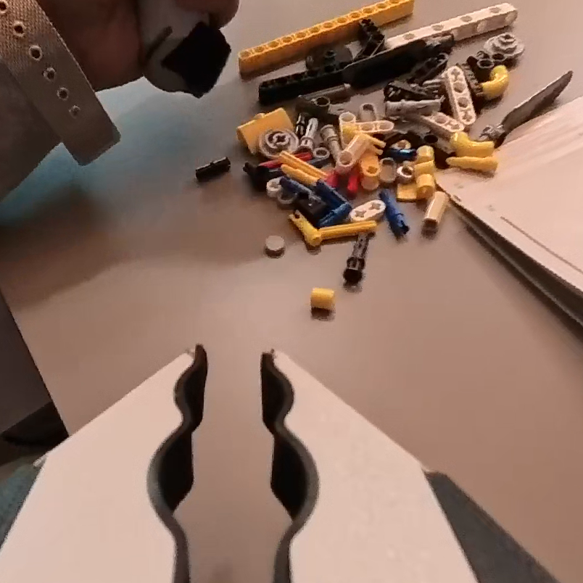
Estimate depth: the point at [404, 164]. I need it in m. A rough figure will do.
approx. 0.27m
Check: the point at [41, 366] nearer than 0.5m to camera? Return a boolean.
true
Given the point at [92, 54] and the point at [577, 86], return the one farther from the camera.
the point at [577, 86]
Based on this photo, what's the distance between the point at [64, 96] and the point at [92, 54] in m? A rough figure will do.
approx. 0.03m
